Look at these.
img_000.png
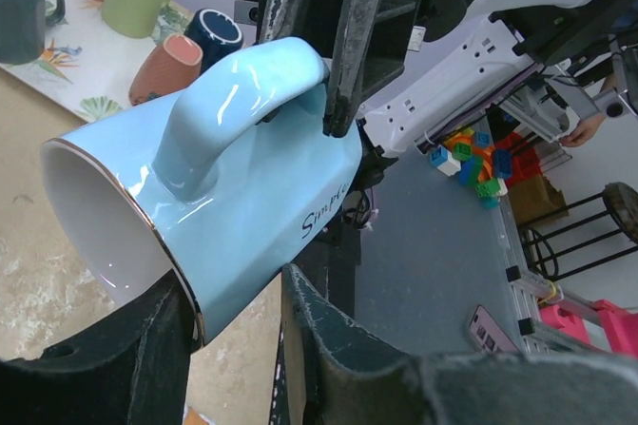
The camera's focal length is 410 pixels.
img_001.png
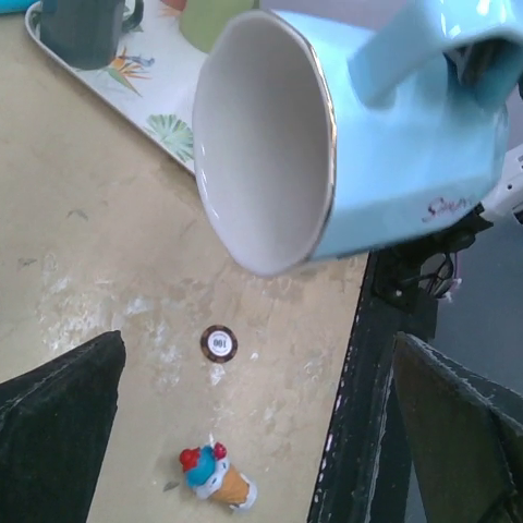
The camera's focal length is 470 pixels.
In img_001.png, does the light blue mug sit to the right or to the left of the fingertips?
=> Right.
